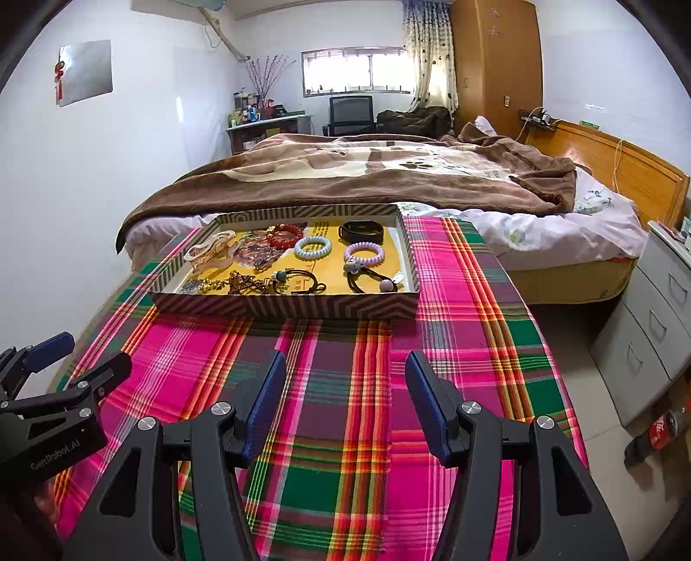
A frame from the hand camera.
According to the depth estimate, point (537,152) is 101.7 cm from the camera.
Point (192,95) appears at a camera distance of 143.0 cm.
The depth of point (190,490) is 13.0 cm.
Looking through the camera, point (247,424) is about 7.0 cm away.
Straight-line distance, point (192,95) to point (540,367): 246.9 cm.
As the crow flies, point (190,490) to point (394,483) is 15.0 cm.
